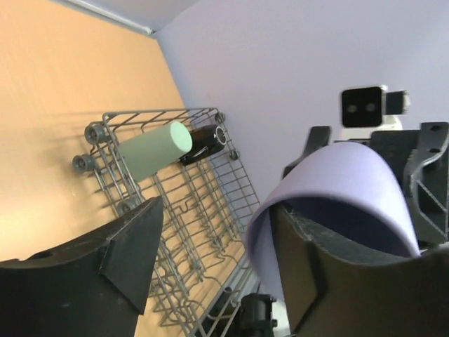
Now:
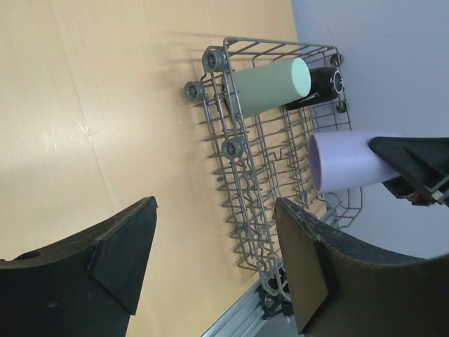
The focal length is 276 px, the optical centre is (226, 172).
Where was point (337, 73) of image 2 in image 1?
[219, 128]
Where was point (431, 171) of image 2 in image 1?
hidden
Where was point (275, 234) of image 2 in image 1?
[194, 284]
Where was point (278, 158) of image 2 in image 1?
[184, 210]
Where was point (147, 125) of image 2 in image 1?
[35, 203]
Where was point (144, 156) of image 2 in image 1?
[35, 234]
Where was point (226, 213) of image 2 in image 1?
hidden
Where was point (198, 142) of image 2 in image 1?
[97, 209]
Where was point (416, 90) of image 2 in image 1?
[284, 132]
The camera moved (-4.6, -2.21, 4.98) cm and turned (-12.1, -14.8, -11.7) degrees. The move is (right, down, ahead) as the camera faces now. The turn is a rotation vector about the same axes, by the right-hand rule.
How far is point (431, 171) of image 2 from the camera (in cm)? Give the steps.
Same point in image 1: hidden, so can't triangulate
Estimated depth ~ 28.2 cm
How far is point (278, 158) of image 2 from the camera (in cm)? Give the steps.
Same point in image 1: (184, 210)
Lens distortion: small
Corrected for the turn = (184, 210) rotated by (12.1, 14.8, 11.7) degrees = (255, 150)
Parallax in x = 255 - 278 = -23 px
Pixels from centre = 255 - 226 = 29 px
Depth = (focal length * move right - pixels from centre * move ahead) / parallax = (276 * (-4.6) - 29 * 4.98) / (-23) = (-1269.6 - 144.42) / (-23) = -1414.02 / (-23) = 61.5 cm
